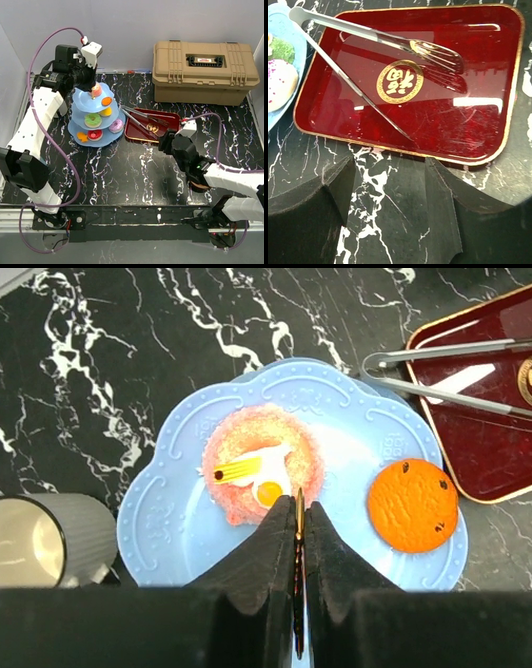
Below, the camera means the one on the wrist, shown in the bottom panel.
**How wide is the orange cookie at pixel [413, 503], for grasping purposes? No need to be exact.**
roughly 40 millimeters

**How far into the scene is the top tier at pixel [174, 500], counting from the camera? No need to be exact.**
roughly 205 millimeters

**Which has the larger distance to the camera, the pink cake at pixel [302, 445] or the silvery-beige cup at pixel [25, 540]?**
the silvery-beige cup

